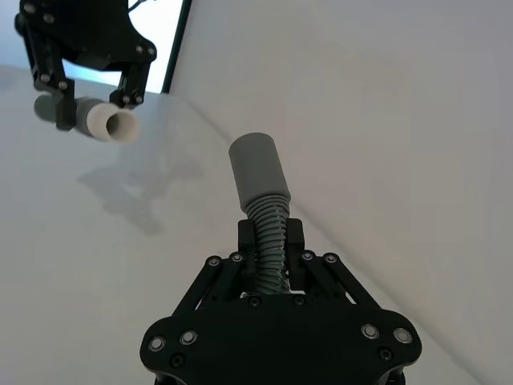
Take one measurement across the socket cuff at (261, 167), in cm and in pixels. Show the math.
Actual span ≈ 2.8 cm
Opposite edges: (234, 176), (279, 162)
Span in the image = sqrt((279 - 234)^2 + (176 - 162)^2) = 47 px
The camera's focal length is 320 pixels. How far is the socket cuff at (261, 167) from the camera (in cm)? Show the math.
Depth = focal length * actual span / span in the image = 320 * 2.8 / 47 = 19.1 cm
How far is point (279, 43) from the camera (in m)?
0.625
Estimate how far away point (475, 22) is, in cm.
38.9
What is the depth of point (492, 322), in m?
0.372
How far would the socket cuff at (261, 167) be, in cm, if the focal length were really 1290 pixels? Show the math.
Depth = focal length * actual span / span in the image = 1290 * 2.8 / 47 = 76.9 cm
